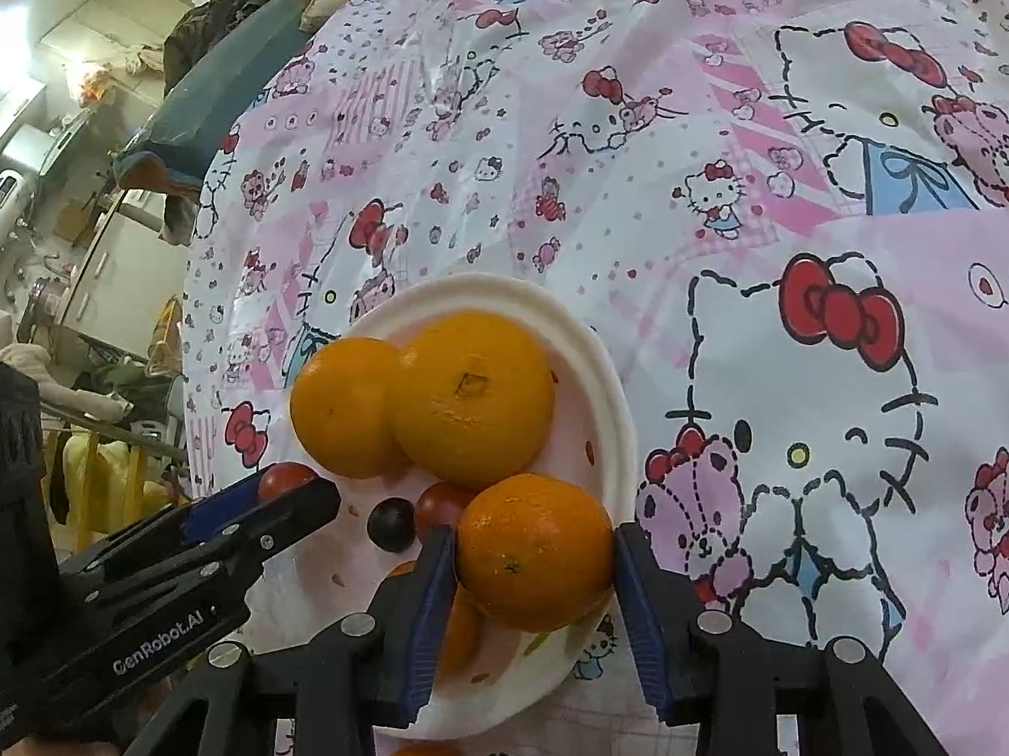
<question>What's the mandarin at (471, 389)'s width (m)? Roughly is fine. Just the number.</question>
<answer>0.06</answer>
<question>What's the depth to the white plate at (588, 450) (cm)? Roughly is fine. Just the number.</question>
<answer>16</answer>
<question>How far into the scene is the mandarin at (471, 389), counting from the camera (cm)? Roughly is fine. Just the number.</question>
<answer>15</answer>
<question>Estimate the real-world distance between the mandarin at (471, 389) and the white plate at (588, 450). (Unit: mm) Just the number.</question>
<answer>45</answer>
